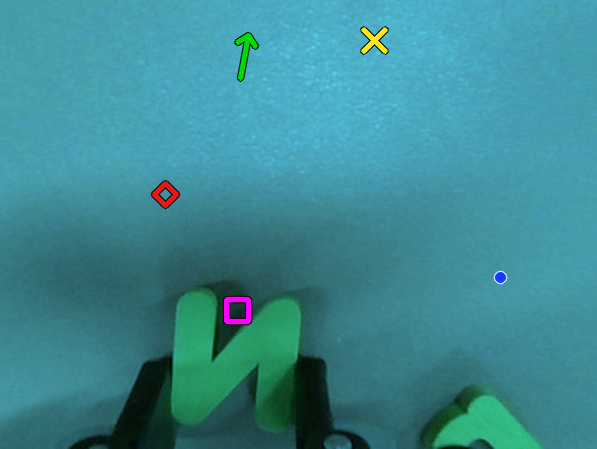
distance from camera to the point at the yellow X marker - 0.151 m
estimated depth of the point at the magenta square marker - 0.157 m
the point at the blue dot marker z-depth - 0.159 m
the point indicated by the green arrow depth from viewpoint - 0.150 m
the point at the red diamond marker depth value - 0.153 m
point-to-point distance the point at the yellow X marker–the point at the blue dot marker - 0.065 m
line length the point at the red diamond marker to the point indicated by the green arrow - 0.043 m
